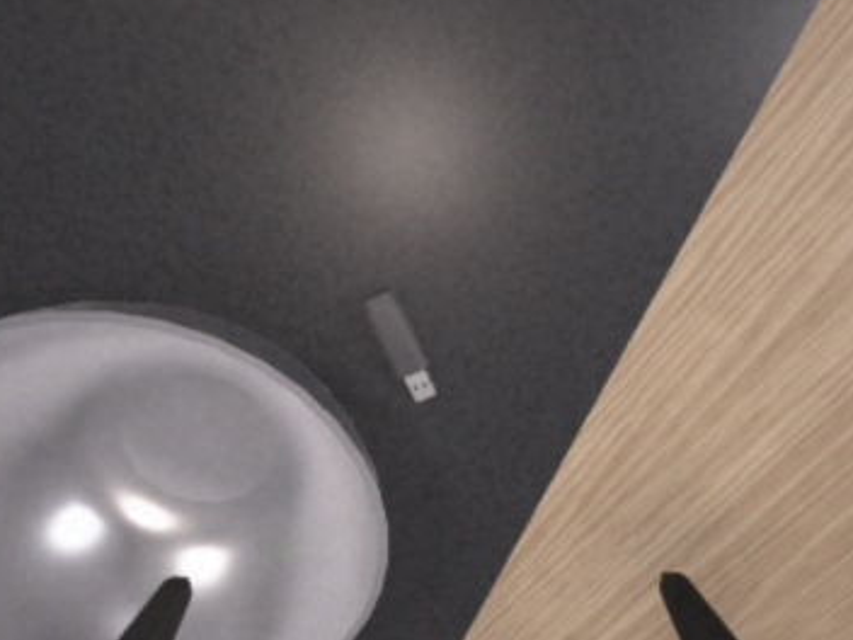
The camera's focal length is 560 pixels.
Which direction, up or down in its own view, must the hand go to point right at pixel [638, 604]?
Down.

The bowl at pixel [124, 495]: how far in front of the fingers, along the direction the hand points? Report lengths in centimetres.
11 cm.

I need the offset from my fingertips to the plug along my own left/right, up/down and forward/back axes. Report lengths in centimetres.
Left 1 cm, then up 0 cm, then forward 11 cm.

